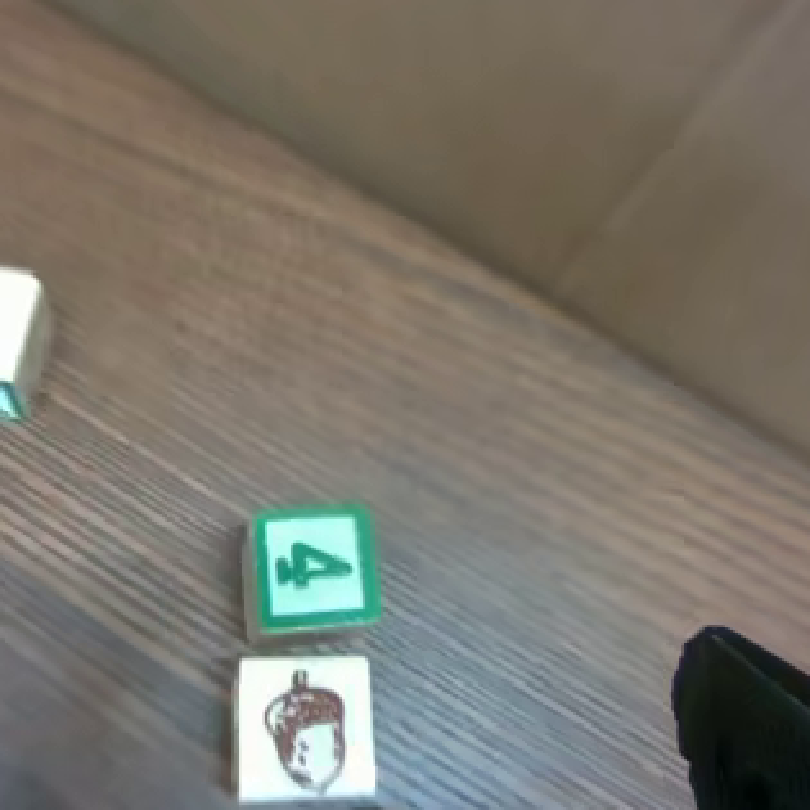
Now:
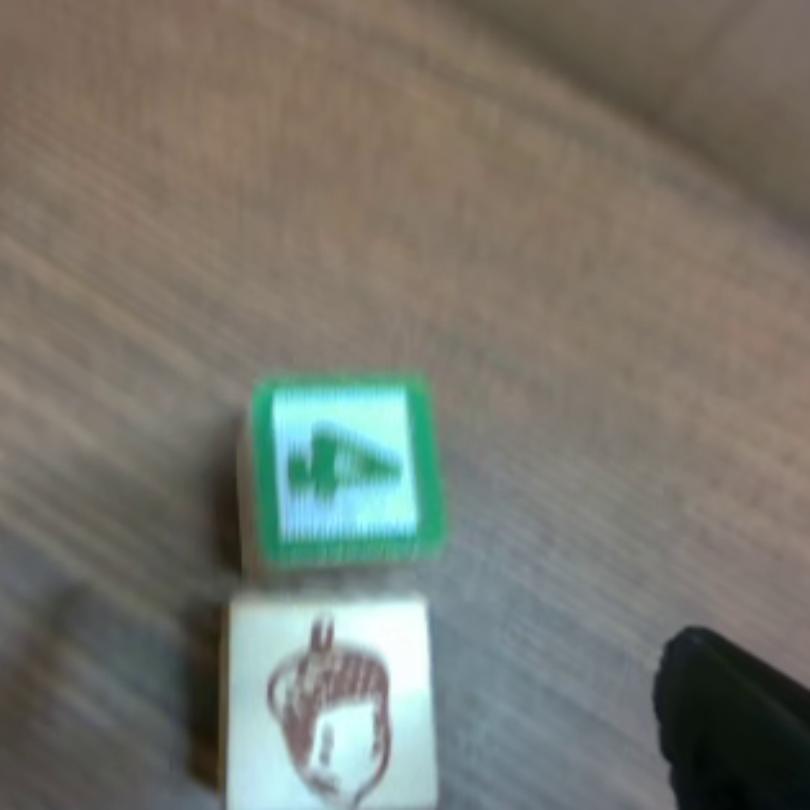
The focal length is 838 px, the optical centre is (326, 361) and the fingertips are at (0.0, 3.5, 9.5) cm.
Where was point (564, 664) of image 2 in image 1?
[476, 697]
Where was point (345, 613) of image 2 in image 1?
[315, 664]
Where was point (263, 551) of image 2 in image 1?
[260, 623]
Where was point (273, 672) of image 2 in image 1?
[268, 704]
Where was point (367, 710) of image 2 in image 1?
[329, 727]
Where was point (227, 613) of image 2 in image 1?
[237, 667]
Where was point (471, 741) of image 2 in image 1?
[407, 753]
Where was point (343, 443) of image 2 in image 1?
[312, 550]
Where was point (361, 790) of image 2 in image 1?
[326, 781]
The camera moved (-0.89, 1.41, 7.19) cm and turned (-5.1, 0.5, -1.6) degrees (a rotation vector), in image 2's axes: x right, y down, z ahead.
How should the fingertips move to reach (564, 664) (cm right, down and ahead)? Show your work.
Same point in image 1: (476, 697)
Lens distortion: small
Corrected for the turn = (476, 697) rotated by (5.1, -0.5, 1.6) degrees = (456, 617)
Shift in x = 456 - 564 = -108 px
Pixels from centre = 456 - 326 = 130 px
Depth = (focal length * move right - pixels from centre * move ahead) / shift = (838 * (-0.89) - 130 * 7.19) / (-108) = (-745.82 - 934.7) / (-108) = -1680.52 / (-108) = 15.6 cm
Right of the camera = (x - centre x) * depth / focal length = (564 - 326) * 15.6 / 838 = 4.4 cm
Down from the camera = (y - centre y) * depth / focal length = (664 - 361) * 15.6 / 838 = 5.6 cm
From the fingertips = (right, down, depth) - fingertips = (4.4, 5.6, 15.6) - (0.0, 3.5, 9.5) = (4.4, 2.1, 6.1) cm
Between the fingers? no
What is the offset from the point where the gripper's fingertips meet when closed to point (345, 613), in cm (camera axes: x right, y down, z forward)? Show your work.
Same point in image 1: (315, 664)
Lens distortion: small
Corrected for the turn = (315, 664) rotated by (5.1, -0.5, 1.6) degrees = (301, 582)
Shift in x = 301 - 345 = -44 px
Pixels from centre = 301 - 326 = -25 px
Depth = (focal length * move right - pixels from centre * move ahead) / shift = (838 * (-0.89) - (-25) * 7.19) / (-44) = (-745.82 - (-179.75)) / (-44) = -566.07 / (-44) = 12.9 cm
Right of the camera = (x - centre x) * depth / focal length = (345 - 326) * 12.9 / 838 = 0.3 cm
Down from the camera = (y - centre y) * depth / focal length = (613 - 361) * 12.9 / 838 = 3.9 cm
From the fingertips = (right, down, depth) - fingertips = (0.3, 3.9, 12.9) - (0.0, 3.5, 9.5) = (0.3, 0.4, 3.4) cm
Between the fingers? no
